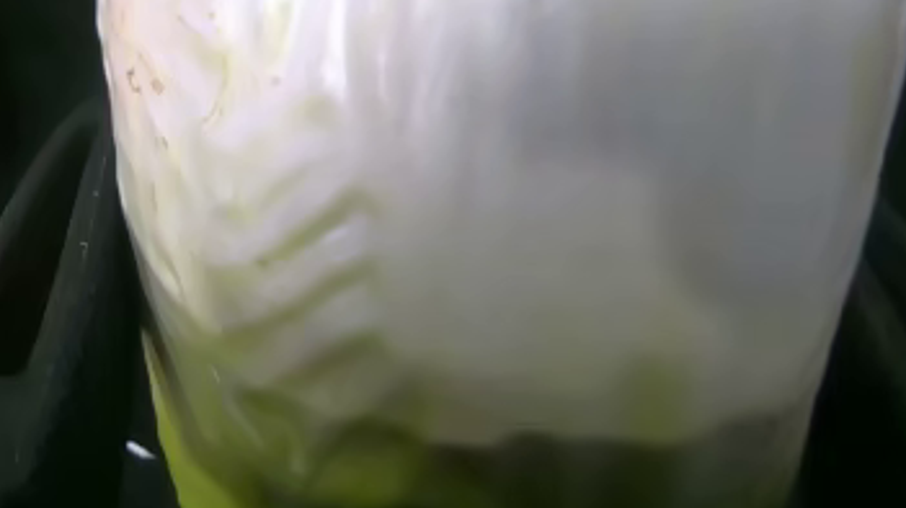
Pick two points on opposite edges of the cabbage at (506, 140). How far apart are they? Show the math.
True span: about 7.2 cm
Endpoints: (114, 140), (886, 140)
Span in pixels = 886 - 114 = 772 px
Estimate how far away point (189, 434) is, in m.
0.088
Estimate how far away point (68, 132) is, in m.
0.109
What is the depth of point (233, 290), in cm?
7.6
